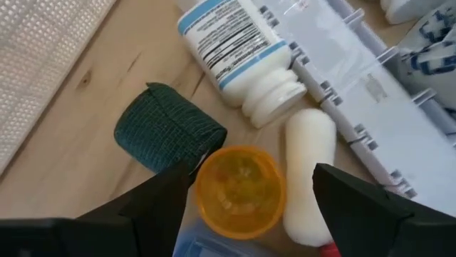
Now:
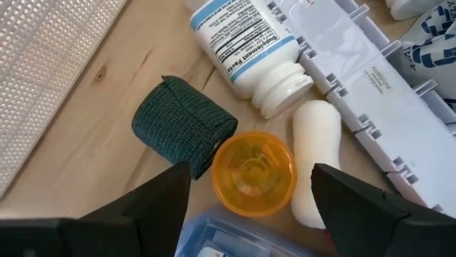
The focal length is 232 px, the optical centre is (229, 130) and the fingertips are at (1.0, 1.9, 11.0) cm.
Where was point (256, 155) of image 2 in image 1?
[244, 171]
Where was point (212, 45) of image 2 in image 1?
[200, 50]
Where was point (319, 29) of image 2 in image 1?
[313, 34]
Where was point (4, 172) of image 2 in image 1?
out of view
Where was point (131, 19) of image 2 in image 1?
[119, 21]
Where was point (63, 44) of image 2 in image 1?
[44, 48]
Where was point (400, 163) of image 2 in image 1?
[397, 177]
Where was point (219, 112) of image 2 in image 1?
[206, 121]
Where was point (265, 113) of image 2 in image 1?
[256, 121]
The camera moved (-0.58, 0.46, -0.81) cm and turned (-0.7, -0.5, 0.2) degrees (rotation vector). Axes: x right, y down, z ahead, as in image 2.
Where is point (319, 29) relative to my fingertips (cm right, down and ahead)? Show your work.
Same point in image 1: (313, 34)
Lens distortion: small
With the camera's turn undone = (313, 34) rotated by (0.7, 0.5, -0.2) degrees = (315, 30)
Parallax in x = 315 − 319 = -4 px, too small to triangulate
Estimated depth ≈ 15.1 cm
Right of the camera = (x − centre x) × depth / focal length = (319 − 229) × 15.1 / 232 = 5.9 cm
Down from the camera = (y − centre y) × depth / focal length = (29 − 130) × 15.1 / 232 = -6.6 cm
Offset = (right, down, depth) − fingertips = (5.9, -6.6, 15.1) − (1.0, 1.9, 11.0) = (4.9, -8.5, 4.1) cm
Would the fingertips close on that exact spot? no
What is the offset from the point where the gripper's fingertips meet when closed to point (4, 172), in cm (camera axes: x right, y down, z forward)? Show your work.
Same point in image 1: out of view, so can't triangulate
Estimated depth ≈ 16.9 cm
Right of the camera ≈ -16.6 cm
Down from the camera ≈ 3.1 cm
Offset = (right, down, depth) − fingertips = (-16.6, 3.1, 16.9) − (1.0, 1.9, 11.0) = (-17.6, 1.2, 5.9) cm
Would the fingertips close on that exact spot? no
